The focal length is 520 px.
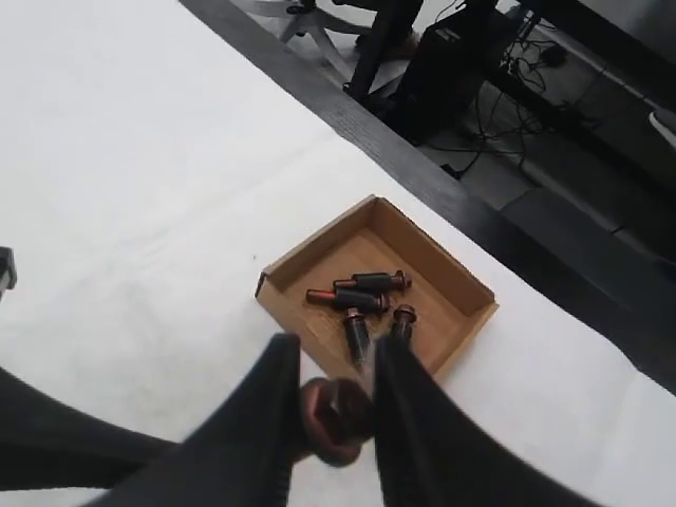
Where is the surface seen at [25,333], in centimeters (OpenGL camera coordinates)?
(-22.1, -7.2, -36.9)

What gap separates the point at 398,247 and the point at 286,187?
0.426 ft

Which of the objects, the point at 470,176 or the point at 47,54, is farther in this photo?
the point at 470,176

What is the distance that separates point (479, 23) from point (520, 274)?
1.455 meters

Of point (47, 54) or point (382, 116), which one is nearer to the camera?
point (47, 54)

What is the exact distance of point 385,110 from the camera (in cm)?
179.0

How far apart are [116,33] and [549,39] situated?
8.540 feet

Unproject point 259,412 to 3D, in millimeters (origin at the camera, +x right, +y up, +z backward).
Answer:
(-13, -29, -83)

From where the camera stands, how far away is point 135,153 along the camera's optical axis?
49.7 centimetres

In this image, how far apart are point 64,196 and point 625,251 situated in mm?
1105

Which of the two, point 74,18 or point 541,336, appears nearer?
point 541,336

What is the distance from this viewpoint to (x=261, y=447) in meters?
0.073

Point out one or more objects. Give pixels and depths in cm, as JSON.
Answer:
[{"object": "cardboard box", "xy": [445, 286], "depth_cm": 50.0}]

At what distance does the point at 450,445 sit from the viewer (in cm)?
7.5

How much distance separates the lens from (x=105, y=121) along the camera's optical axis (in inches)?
20.02

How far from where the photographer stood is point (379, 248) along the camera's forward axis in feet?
1.701

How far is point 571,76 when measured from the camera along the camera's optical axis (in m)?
2.495

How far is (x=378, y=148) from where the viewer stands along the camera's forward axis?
617 millimetres
